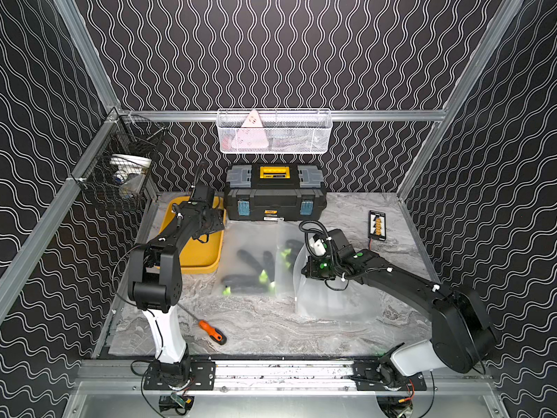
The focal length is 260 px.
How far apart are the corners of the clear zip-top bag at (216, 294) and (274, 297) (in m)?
0.203
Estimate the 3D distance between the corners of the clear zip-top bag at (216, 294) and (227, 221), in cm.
31.9
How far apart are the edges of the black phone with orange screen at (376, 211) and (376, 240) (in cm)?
13.8
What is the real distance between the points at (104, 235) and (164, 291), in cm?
52.6
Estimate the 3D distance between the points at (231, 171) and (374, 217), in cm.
64.1
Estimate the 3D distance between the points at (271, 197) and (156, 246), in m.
0.540
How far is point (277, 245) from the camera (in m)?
1.009
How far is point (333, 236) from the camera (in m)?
0.690
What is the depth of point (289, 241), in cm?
102.1
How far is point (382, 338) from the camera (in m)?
0.829
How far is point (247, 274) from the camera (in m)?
0.944
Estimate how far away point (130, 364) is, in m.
0.728
